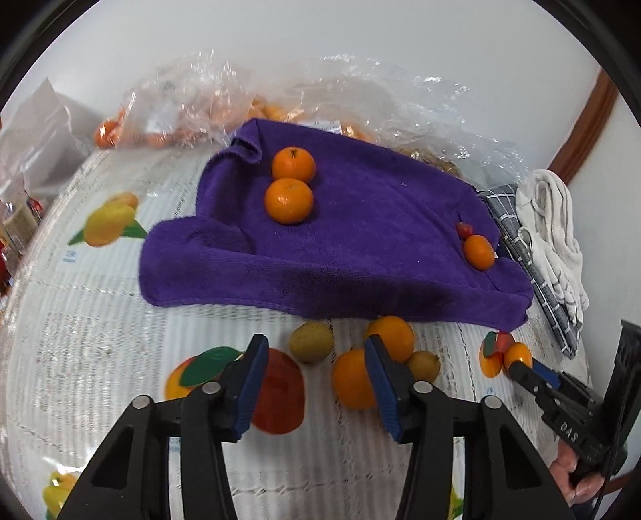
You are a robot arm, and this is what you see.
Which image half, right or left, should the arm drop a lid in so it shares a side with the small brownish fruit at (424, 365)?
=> Right.
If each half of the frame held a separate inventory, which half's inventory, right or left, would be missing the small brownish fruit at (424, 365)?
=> Left.
